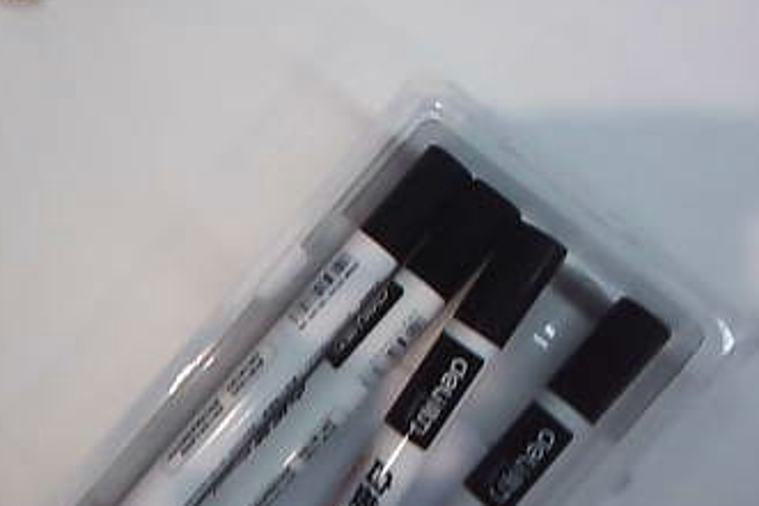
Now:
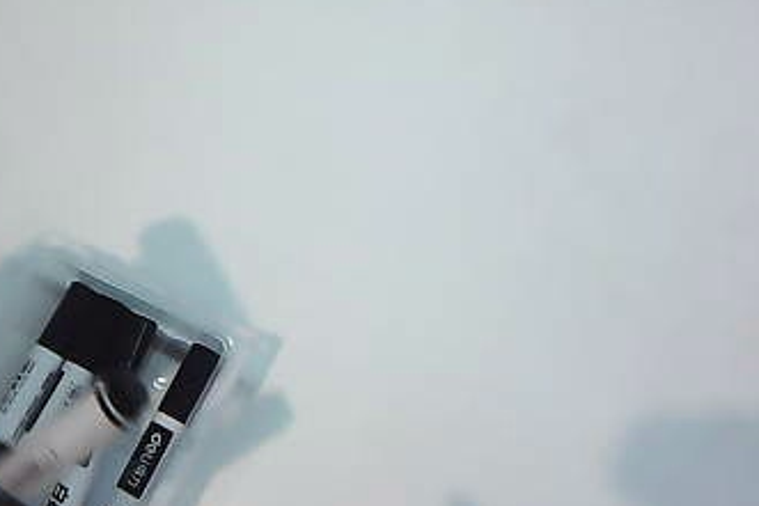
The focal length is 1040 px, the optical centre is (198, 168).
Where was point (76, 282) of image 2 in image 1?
[438, 148]
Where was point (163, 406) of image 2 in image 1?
[558, 384]
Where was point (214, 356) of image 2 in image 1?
[659, 329]
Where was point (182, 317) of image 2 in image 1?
[614, 251]
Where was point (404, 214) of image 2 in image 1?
out of view
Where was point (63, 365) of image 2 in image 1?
[397, 274]
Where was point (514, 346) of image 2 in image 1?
out of view
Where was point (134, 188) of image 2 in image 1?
[541, 5]
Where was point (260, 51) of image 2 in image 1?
out of view
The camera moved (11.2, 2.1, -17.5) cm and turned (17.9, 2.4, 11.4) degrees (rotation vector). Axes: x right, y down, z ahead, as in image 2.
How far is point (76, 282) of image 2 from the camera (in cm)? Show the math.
In image 1: (438, 148)
Lens distortion: small
With the camera's turn undone = (438, 148) rotated by (-17.9, -2.4, -11.4) degrees = (425, 433)
Parallax in x = 425 - 76 = 349 px
Pixels from centre = 425 - 198 = 227 px
Depth = (focal length × move right - pixels from centre × move ahead) / parallax = (1040 × 11.2 - 227 × (-17.5)) / 349 = (11648 - (-3972.5)) / 349 = 15620.5 / 349 = 44.8 cm
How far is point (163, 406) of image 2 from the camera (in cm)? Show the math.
In image 1: (558, 384)
Lens distortion: small
With the camera's turn undone = (558, 384) rotated by (-17.9, -2.4, -11.4) degrees = (620, 667)
Parallax in x = 620 - 163 = 457 px
Pixels from centre = 620 - 198 = 422 px
Depth = (focal length × move right - pixels from centre × move ahead) / parallax = (1040 × 11.2 - 422 × (-17.5)) / 457 = (11648 - (-7385)) / 457 = 19033 / 457 = 41.6 cm
